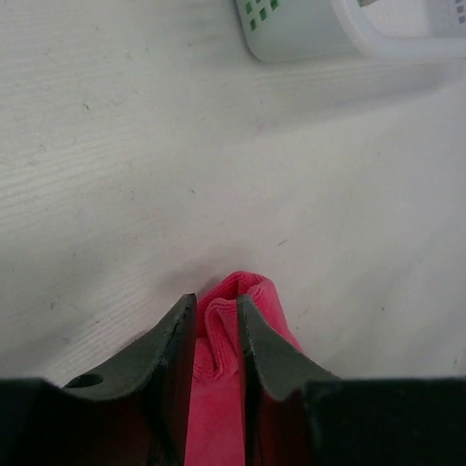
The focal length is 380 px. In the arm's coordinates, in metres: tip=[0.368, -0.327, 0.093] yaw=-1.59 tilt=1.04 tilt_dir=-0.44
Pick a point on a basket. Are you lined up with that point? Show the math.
Basket: at (284, 29)
Spot straight below the gripper: (139, 285)
Error right in the picture ≈ 0.065 m
Error up in the picture ≈ 0.150 m
Picture right, in the arm's axes = (cos(yaw), sin(yaw)) = (cos(-1.59), sin(-1.59)) = (-0.019, -1.000)
Picture up, in the arm's axes = (-sin(yaw), cos(yaw)) = (1.000, -0.019)
Move = error right * picture right + error up * picture up = 0.065 * (-0.019, -1.000) + 0.150 * (1.000, -0.019) = (0.149, -0.068) m
New position = tip + move = (0.368, -0.327) + (0.149, -0.068) = (0.517, -0.395) m
Length of the move = sqrt(0.149^2 + (-0.068)^2) = 0.164 m
Lined up (within 0.02 m)? 0.164 >= 0.02, so no
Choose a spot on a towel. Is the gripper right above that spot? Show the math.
Towel: at (216, 422)
Spot straight below the gripper: (139, 285)
Error right in the picture ≈ 0.049 m
Error up in the picture ≈ -0.085 m
Picture right, in the arm's axes = (cos(yaw), sin(yaw)) = (cos(-1.59), sin(-1.59)) = (-0.019, -1.000)
Picture up, in the arm's axes = (-sin(yaw), cos(yaw)) = (1.000, -0.019)
Move = error right * picture right + error up * picture up = 0.049 * (-0.019, -1.000) + (-0.085) * (1.000, -0.019) = (-0.086, -0.047) m
New position = tip + move = (0.368, -0.327) + (-0.086, -0.047) = (0.282, -0.374) m
Length of the move = sqrt((-0.086)^2 + (-0.047)^2) = 0.098 m
Lined up (within 0.02 m)? 0.098 >= 0.02, so no
